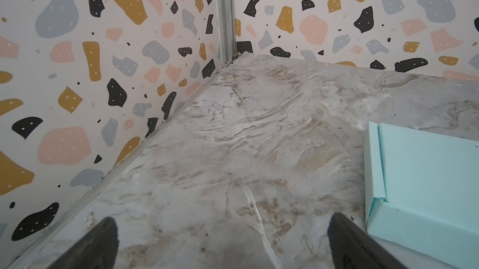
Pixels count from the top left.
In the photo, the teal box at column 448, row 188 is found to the right of the gripper.
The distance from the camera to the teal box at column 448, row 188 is 17.3cm.
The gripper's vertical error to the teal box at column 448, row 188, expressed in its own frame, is 4.4cm down.
